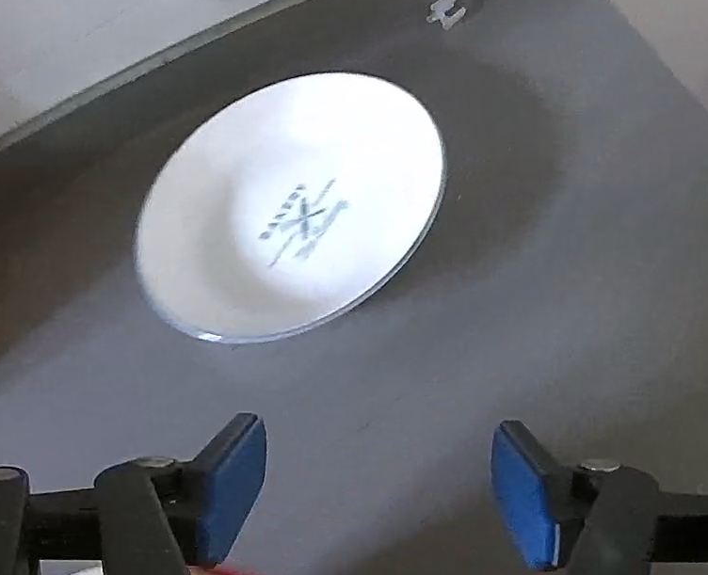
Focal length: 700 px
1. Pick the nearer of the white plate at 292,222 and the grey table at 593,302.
The grey table.
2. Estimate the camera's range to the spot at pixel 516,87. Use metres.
About 0.402 m.
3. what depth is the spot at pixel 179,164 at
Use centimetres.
About 41.2 cm.
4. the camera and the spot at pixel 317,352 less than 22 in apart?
Yes.
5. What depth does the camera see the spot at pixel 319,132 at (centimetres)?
About 41.0 cm.
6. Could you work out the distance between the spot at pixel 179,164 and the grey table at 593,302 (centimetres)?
About 25.3 cm.
